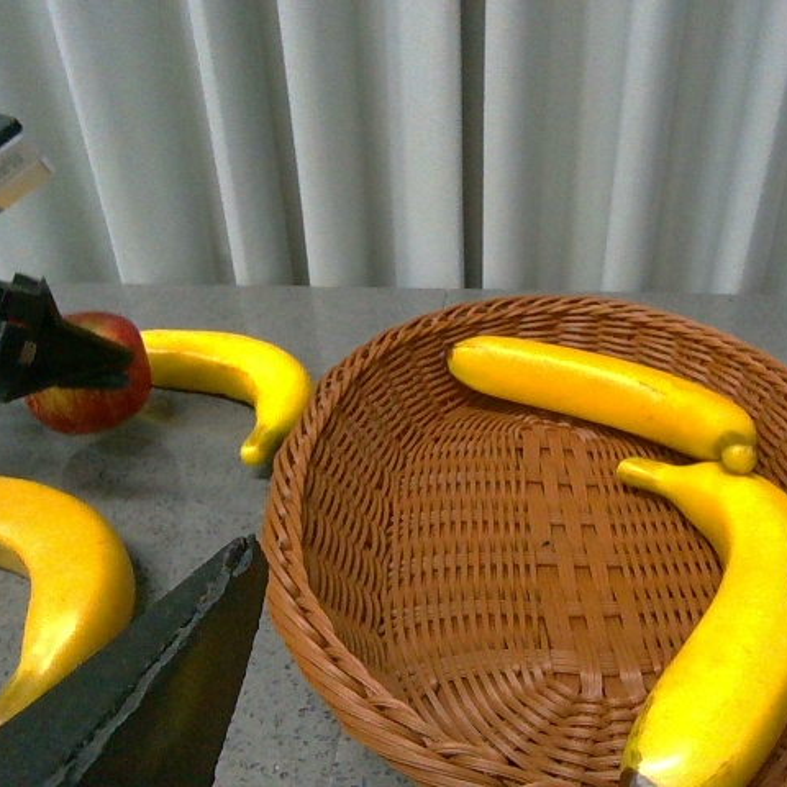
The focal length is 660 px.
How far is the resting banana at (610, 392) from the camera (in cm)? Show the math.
Physical span ~ 17.6 cm
Endpoints: (456, 344), (756, 439)
Span in the image = sqrt((756 - 456)**2 + (439 - 344)**2) = 315 px
Depth = focal length * physical span / span in the image = 660 * 17.6 / 315 = 36.9 cm
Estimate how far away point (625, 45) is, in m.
0.55
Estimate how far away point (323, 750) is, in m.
0.23
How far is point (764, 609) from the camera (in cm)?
22.9
